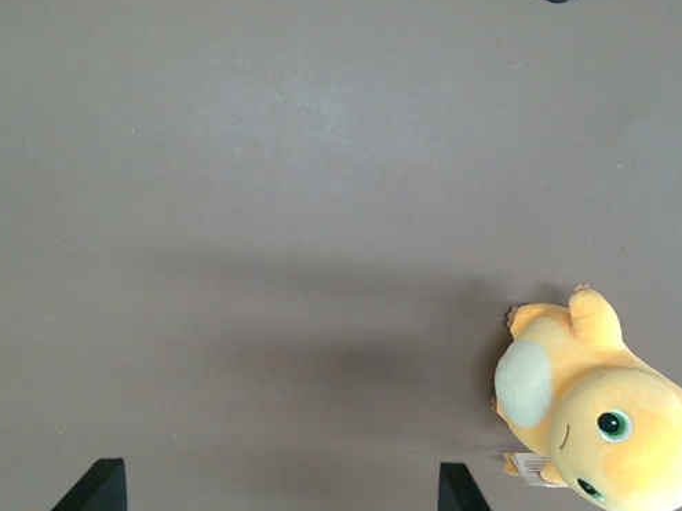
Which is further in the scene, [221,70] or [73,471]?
[73,471]

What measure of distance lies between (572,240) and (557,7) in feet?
0.744

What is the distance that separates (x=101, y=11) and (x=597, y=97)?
1.601 ft

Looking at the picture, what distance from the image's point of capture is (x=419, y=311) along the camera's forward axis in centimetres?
58.5

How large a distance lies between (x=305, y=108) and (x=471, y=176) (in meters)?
0.182

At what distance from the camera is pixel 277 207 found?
561 millimetres

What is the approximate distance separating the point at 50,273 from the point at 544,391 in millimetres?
500

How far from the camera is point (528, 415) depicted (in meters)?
0.503

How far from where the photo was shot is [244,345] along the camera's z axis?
1.921 feet

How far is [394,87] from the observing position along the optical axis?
54.6cm

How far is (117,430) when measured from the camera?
597 mm

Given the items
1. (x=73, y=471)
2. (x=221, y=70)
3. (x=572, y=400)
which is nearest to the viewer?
(x=572, y=400)

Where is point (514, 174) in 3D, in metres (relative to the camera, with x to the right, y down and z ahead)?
(0.176, -0.082, 0.562)

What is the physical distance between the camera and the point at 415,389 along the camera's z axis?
60.1 cm

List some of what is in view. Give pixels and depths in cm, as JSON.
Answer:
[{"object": "orange plush toy", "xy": [611, 424], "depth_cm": 43.6}]

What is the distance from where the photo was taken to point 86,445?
0.615 m

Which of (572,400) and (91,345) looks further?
(91,345)

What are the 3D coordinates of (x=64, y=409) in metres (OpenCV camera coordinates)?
(-0.305, 0.170, 0.591)
